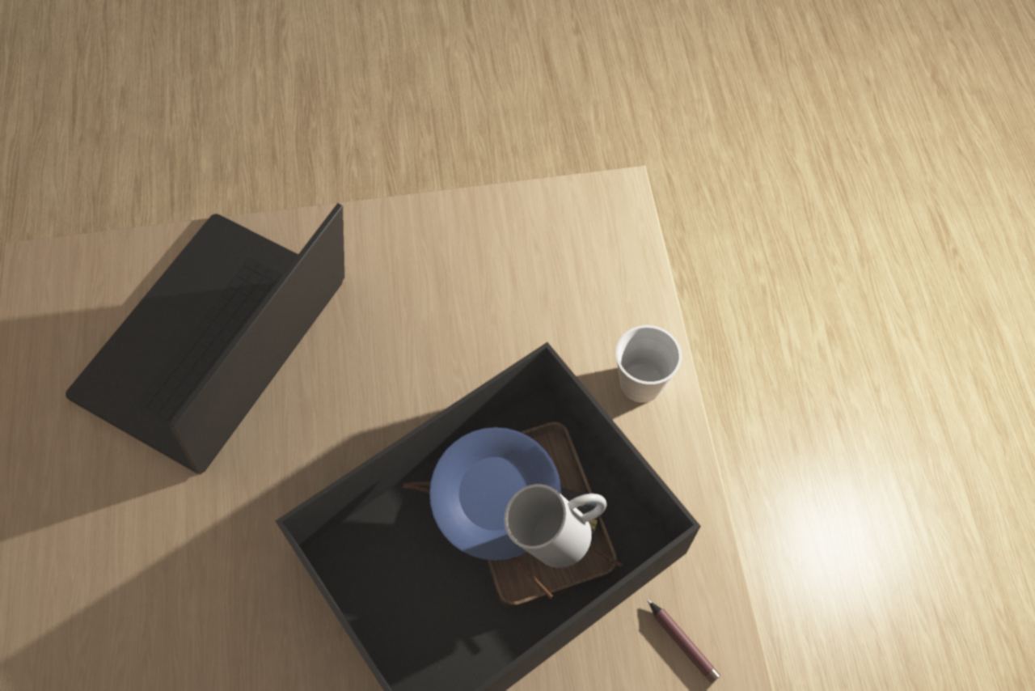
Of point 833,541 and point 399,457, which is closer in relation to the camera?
point 399,457

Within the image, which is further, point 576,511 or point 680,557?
point 680,557

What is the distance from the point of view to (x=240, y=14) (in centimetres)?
258.5

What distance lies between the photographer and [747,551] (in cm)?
196.0

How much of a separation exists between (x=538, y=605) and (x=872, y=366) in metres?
1.152

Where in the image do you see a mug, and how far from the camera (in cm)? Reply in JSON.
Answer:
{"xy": [544, 520], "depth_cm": 125.2}

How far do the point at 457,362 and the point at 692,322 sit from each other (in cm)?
88.5

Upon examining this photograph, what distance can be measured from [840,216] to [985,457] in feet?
2.006

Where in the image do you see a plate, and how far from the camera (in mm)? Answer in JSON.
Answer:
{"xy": [486, 488], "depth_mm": 1272}

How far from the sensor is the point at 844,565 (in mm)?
1946

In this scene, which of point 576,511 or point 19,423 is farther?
point 19,423

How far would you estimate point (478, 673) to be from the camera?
123.7cm

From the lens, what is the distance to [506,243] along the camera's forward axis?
151.6 cm

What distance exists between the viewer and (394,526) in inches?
51.96

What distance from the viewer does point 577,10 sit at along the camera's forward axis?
2.584 metres

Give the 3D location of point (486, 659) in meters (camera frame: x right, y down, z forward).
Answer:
(-0.038, 0.381, 1.245)

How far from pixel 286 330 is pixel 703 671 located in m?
0.681

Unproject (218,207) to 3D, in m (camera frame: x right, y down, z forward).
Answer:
(-0.678, -0.313, 2.322)

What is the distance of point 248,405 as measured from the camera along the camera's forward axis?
4.525ft
